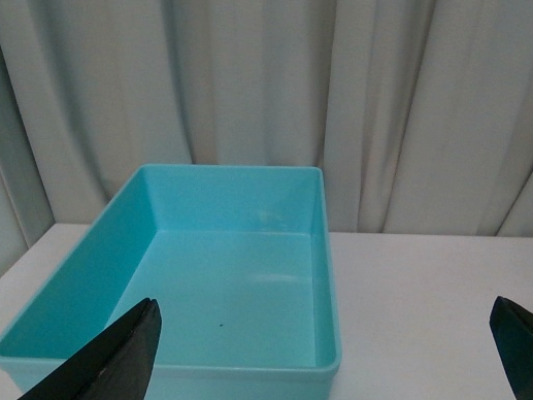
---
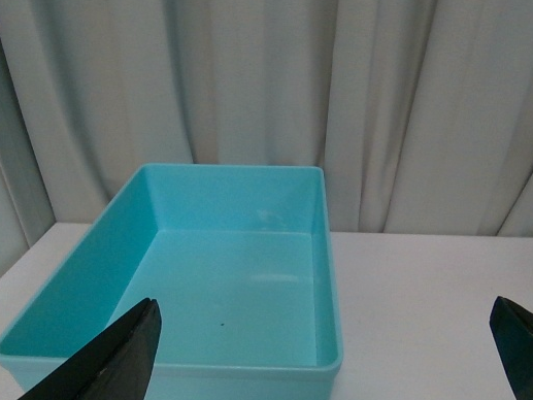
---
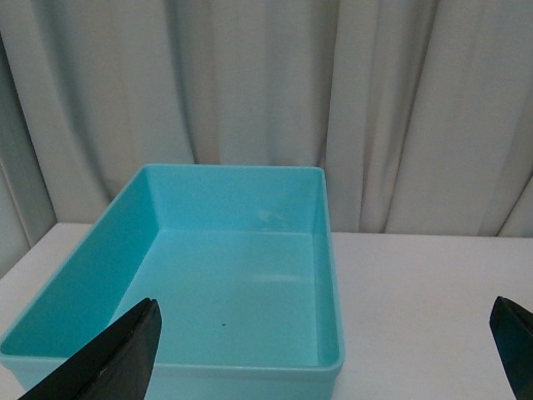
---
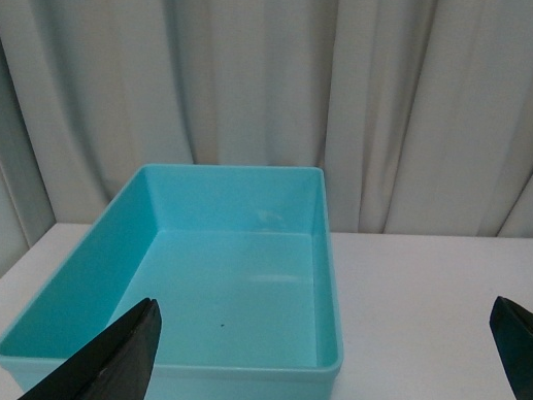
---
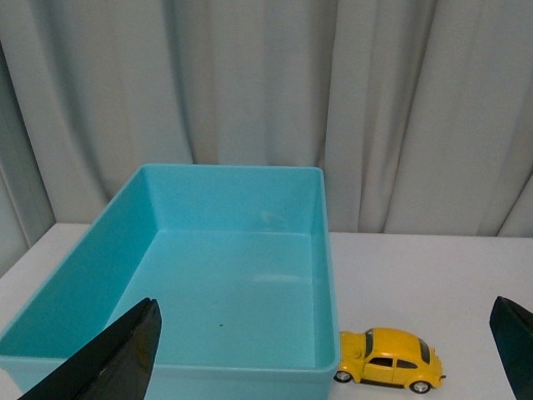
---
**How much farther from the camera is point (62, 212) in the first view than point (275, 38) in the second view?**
6 inches.

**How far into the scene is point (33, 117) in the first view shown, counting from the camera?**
21 inches.

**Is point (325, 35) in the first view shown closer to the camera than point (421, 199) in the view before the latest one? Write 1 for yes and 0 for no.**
1

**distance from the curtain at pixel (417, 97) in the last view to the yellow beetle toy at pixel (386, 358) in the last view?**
12 inches.

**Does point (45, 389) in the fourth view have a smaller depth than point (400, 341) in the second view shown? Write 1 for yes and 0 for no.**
1

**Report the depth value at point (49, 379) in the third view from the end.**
3 inches.

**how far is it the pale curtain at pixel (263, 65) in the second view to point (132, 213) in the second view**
9 inches.

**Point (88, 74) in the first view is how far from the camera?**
20 inches.

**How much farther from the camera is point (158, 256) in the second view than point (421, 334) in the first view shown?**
5 inches.

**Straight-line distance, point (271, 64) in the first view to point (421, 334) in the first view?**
13 inches.

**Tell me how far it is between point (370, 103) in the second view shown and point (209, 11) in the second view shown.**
8 inches.

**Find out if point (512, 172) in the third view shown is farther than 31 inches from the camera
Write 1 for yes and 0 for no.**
0

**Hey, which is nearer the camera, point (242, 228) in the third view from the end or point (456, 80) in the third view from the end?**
Point (456, 80) in the third view from the end.

